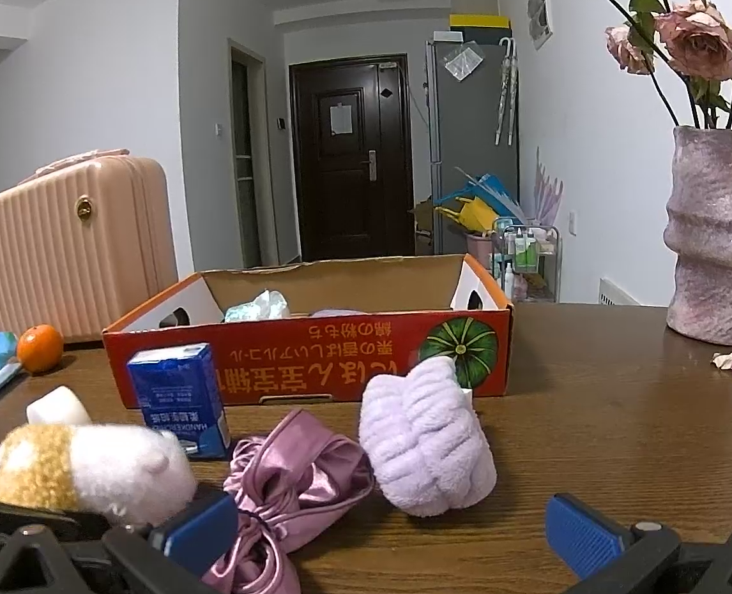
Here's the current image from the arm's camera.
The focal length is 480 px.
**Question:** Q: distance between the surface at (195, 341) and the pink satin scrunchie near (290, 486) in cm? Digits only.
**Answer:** 18

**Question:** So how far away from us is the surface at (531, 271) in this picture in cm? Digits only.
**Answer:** 187

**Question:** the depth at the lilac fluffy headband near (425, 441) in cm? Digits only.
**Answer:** 22

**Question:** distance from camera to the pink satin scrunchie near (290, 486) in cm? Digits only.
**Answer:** 20

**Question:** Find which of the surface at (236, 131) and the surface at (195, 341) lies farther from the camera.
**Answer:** surface at (236, 131)

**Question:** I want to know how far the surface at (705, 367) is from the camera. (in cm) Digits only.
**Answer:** 37

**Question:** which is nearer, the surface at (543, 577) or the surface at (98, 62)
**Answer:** surface at (543, 577)

